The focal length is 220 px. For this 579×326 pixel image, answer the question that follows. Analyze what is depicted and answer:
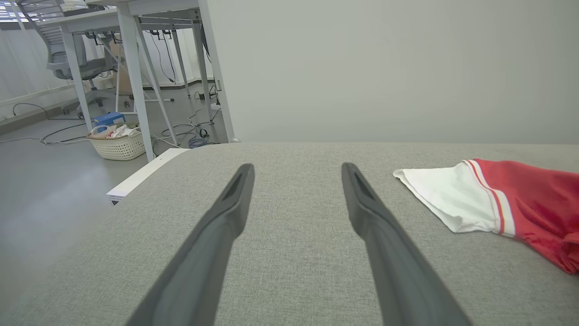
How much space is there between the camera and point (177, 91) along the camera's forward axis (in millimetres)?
2740

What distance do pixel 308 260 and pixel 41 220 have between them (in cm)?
124.0

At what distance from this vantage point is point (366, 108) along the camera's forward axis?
26.22 inches

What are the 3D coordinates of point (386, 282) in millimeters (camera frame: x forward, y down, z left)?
(61, 36, -28)

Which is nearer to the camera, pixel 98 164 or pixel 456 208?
pixel 456 208

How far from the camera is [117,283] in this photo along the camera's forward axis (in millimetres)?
232

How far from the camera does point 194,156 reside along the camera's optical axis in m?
0.487

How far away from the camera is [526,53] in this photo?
500 mm

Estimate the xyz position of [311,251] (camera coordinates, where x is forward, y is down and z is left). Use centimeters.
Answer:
(24.5, 10.7, -2.6)

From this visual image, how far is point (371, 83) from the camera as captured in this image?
62.6 cm

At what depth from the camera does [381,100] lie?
644mm

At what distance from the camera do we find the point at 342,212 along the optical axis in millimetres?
290

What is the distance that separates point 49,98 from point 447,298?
344.9 centimetres

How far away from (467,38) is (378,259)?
687 millimetres

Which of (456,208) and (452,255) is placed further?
(456,208)

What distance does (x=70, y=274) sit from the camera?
0.249 metres

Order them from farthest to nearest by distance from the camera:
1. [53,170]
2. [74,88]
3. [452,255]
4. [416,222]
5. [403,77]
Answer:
[74,88]
[53,170]
[403,77]
[416,222]
[452,255]

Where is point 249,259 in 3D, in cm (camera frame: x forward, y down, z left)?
(24.5, 11.6, 4.3)

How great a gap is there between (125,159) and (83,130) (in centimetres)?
98.8

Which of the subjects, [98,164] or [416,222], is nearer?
[416,222]

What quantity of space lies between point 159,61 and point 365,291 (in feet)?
9.970

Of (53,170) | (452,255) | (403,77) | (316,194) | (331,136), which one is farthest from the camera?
(53,170)

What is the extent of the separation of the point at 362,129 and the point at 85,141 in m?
1.972
